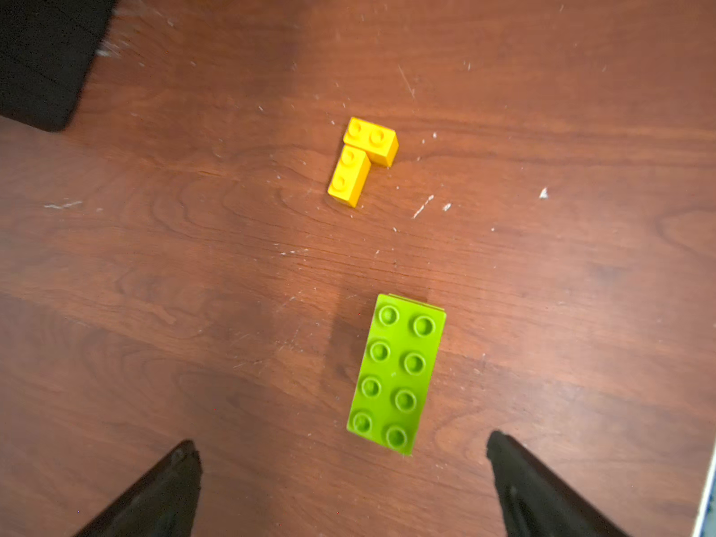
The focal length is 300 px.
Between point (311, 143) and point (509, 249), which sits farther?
point (311, 143)

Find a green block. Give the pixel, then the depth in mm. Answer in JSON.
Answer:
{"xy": [396, 371], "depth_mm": 135}

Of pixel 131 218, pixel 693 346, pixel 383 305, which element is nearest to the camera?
pixel 383 305

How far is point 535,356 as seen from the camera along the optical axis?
182mm

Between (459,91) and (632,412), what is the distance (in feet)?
0.662

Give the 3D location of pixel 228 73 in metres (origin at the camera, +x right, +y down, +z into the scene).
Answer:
(-0.105, -0.148, 0.244)

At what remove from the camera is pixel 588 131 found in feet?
0.591

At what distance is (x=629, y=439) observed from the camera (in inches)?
6.65

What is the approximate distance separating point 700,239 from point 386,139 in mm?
176

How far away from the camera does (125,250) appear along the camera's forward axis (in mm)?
266

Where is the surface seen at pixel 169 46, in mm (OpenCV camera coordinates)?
(-165, -181, 261)

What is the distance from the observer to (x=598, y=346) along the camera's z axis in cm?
17.4

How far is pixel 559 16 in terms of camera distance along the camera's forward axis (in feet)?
0.610

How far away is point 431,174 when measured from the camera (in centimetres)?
20.0

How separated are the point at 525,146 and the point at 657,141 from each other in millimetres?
64

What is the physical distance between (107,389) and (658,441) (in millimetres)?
407

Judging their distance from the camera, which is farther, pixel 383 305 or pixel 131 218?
pixel 131 218

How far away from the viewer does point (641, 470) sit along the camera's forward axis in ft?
0.548
